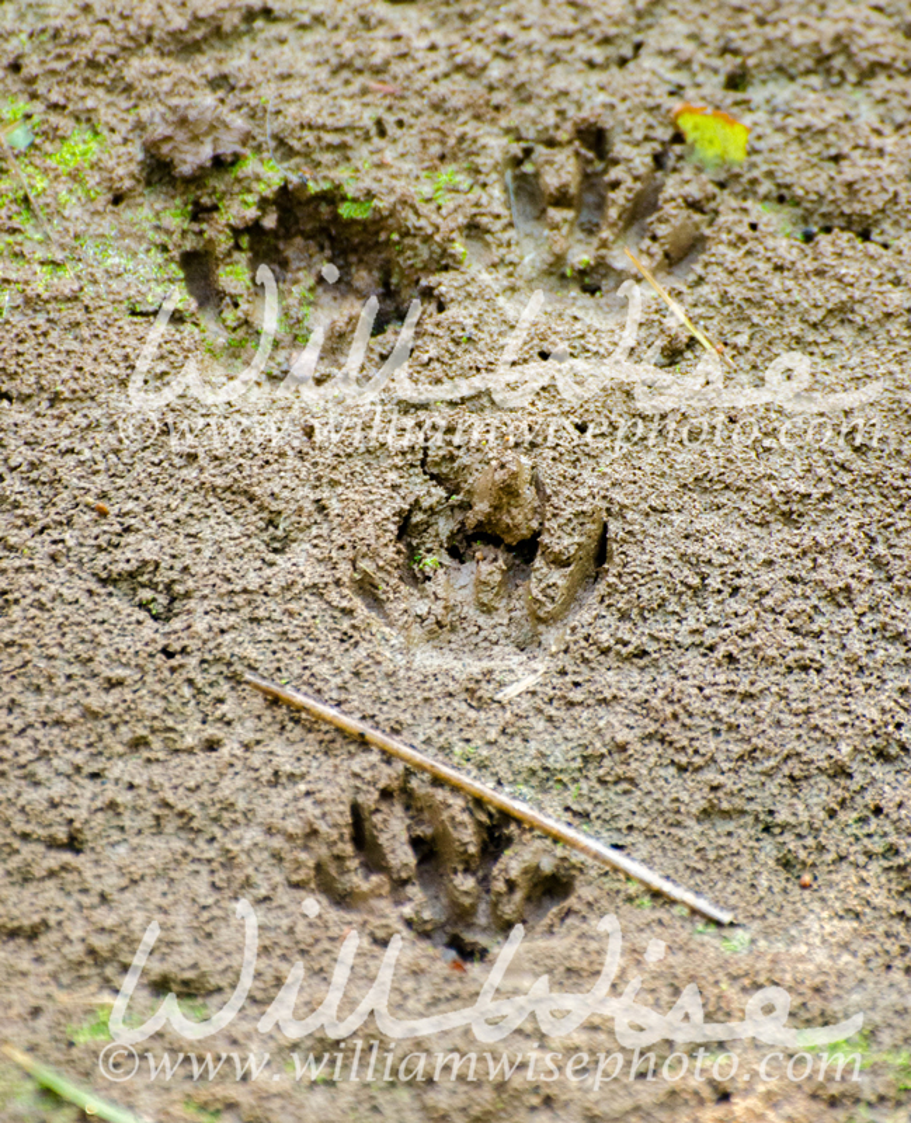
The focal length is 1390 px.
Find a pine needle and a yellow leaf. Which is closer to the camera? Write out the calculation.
Pine needle: pixel (489, 798), depth ~ 32.0 cm
Yellow leaf: pixel (712, 134), depth ~ 40.1 cm
Comparison: 32.0 < 40.1
Answer: pine needle
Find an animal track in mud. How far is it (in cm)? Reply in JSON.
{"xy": [428, 862], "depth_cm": 32.1}
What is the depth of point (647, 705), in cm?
33.2
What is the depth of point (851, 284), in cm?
38.1
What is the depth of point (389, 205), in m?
0.383
